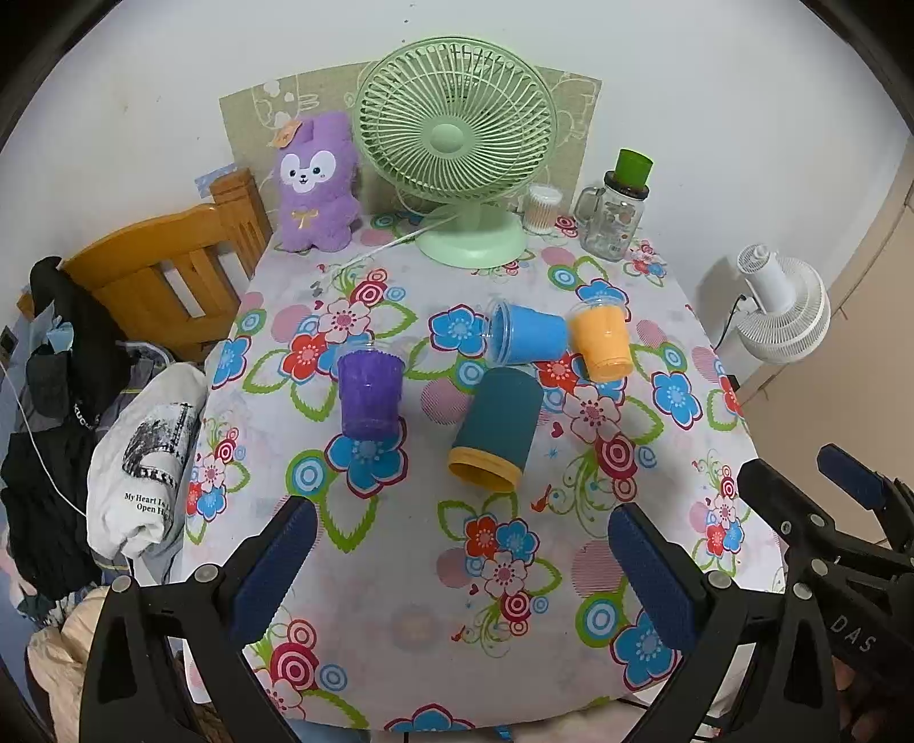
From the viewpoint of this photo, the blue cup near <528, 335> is 35.4 centimeters away.
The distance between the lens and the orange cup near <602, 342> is 35.9 centimeters.
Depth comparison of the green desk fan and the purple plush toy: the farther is the purple plush toy.
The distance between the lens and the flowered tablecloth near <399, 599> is 27.3 centimeters.
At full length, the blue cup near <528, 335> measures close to 8.8 centimeters.
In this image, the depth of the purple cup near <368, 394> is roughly 31.0 centimeters.
